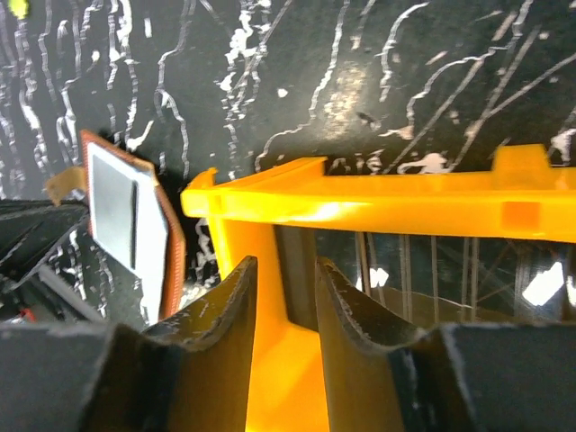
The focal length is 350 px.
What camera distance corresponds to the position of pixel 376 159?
168 mm

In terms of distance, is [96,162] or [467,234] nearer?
[467,234]

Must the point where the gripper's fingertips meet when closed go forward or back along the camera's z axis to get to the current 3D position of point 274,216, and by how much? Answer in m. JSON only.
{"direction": "back", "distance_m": 0.038}

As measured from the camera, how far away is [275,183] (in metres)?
0.138

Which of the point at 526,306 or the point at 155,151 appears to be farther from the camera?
the point at 155,151

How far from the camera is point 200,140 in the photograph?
0.220 m

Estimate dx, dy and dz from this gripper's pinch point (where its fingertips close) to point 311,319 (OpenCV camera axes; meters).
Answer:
(0.014, 0.043, 0.071)

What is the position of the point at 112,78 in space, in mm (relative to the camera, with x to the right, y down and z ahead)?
(-125, -98, 244)

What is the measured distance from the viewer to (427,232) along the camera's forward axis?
8.7 cm

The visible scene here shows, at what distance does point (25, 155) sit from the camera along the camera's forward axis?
34.2cm

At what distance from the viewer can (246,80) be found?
19.0 cm

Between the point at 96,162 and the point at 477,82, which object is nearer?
the point at 477,82

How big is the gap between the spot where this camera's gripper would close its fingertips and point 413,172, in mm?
72

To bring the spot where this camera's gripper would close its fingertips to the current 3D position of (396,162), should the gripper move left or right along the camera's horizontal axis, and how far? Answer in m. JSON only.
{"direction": "right", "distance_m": 0.051}

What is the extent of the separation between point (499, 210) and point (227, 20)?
168 millimetres

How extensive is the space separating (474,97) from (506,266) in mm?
74

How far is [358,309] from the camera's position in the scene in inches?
3.51

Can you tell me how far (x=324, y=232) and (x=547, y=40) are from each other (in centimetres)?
12.4

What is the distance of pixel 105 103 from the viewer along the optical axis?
0.839 feet

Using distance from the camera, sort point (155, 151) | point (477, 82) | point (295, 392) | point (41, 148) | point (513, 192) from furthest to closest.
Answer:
point (41, 148) > point (155, 151) > point (295, 392) > point (477, 82) > point (513, 192)

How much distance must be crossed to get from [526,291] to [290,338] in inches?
5.07

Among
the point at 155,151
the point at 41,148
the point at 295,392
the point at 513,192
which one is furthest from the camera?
the point at 41,148

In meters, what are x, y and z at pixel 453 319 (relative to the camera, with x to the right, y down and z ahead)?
(0.080, 0.050, 0.174)

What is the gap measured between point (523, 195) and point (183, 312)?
3.30 inches

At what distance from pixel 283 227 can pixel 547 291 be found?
131 millimetres

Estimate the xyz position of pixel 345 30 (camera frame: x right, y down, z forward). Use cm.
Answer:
(2.4, -8.5, 15.6)

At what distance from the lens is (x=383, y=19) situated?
147 mm
